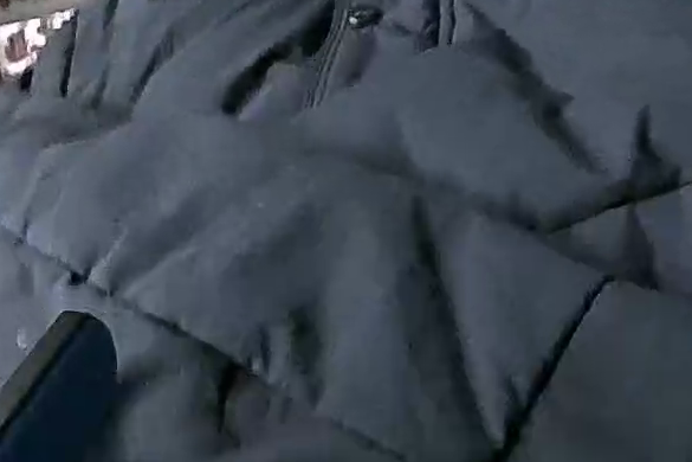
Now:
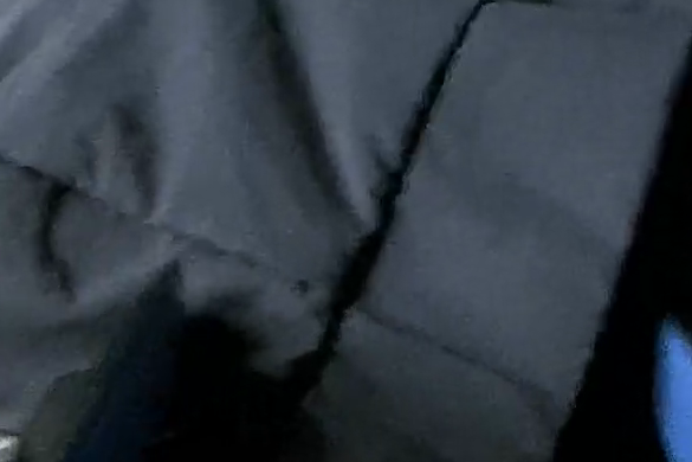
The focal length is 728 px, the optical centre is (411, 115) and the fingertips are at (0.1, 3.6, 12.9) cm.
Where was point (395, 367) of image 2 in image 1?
out of view
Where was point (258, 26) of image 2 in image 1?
[416, 262]
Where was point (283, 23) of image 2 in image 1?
[437, 263]
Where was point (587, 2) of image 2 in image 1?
[683, 283]
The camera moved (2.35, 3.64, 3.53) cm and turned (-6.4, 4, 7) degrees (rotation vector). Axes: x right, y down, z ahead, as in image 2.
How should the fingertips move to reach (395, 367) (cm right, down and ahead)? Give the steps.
Same point in image 1: out of view, so can't triangulate
Estimated depth ≈ 10.4 cm
Right of the camera ≈ -0.2 cm
Down from the camera ≈ 3.8 cm
From the fingertips = (right, down, depth) − fingertips = (-0.2, 3.8, 10.4) − (0.1, 3.6, 12.9) = (-0.3, 0.2, -2.5) cm
Would the fingertips close on that exact spot? yes
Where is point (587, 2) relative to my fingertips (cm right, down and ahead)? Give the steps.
Same point in image 1: (683, 283)
Lens distortion: too large to triangulate
Estimated depth ≈ 14.0 cm
Right of the camera = (x − centre x) × depth / focal length = (587 − 411) × 14.0 / 728 = 3.4 cm
Down from the camera = (y − centre y) × depth / focal length = (2 − 115) × 14.0 / 728 = -2.2 cm
From the fingertips = (right, down, depth) − fingertips = (3.4, -2.2, 14.0) − (0.1, 3.6, 12.9) = (3.3, -5.8, 1.1) cm
Would the fingertips close on that exact spot? no
